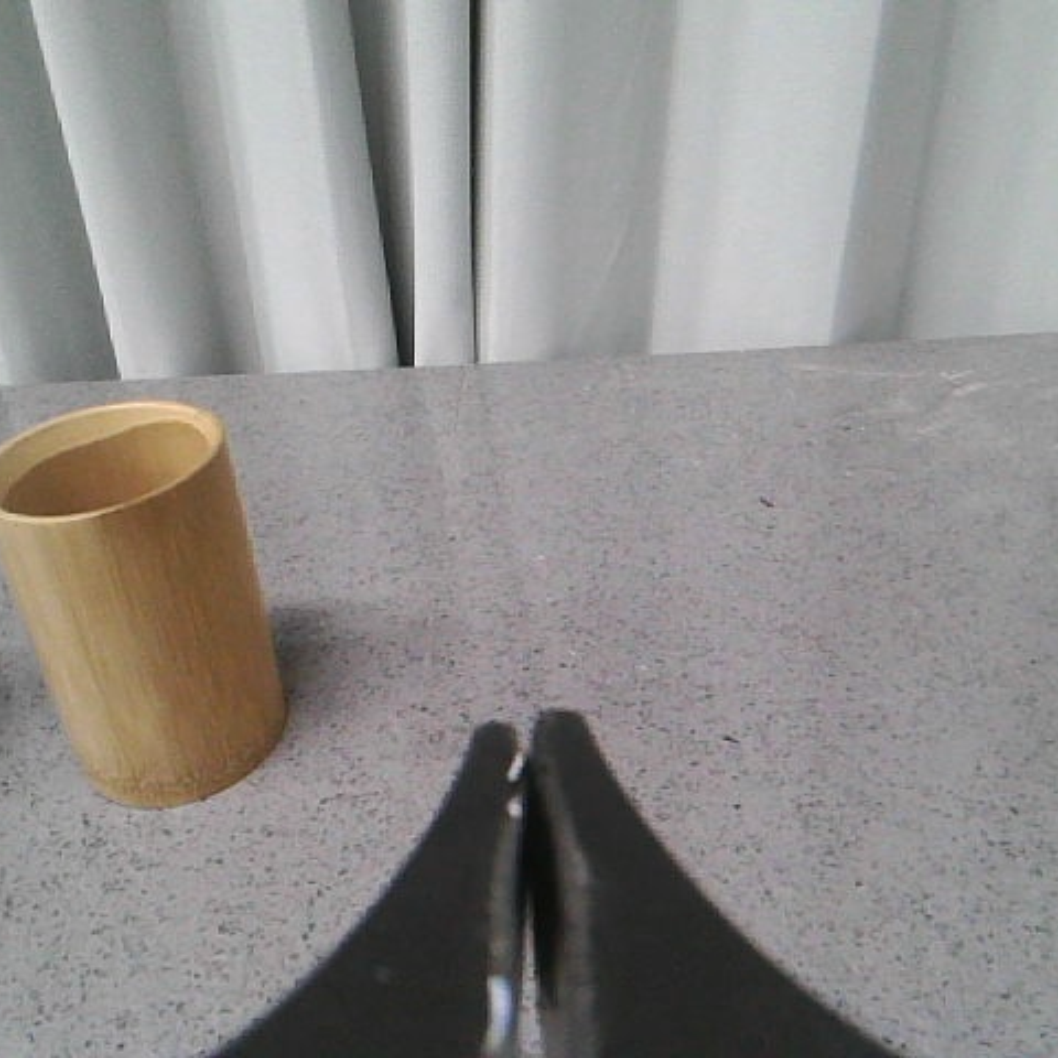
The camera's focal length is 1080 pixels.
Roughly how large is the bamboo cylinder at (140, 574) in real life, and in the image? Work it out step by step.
Real size ~ 14.9 cm
Edge pixels: (78, 410), (223, 789)
Apparent size = sqrt((223 - 78)**2 + (789 - 410)**2) = 406 px
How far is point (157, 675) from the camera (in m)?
0.37
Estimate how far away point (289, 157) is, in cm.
66.0
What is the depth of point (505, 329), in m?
0.71
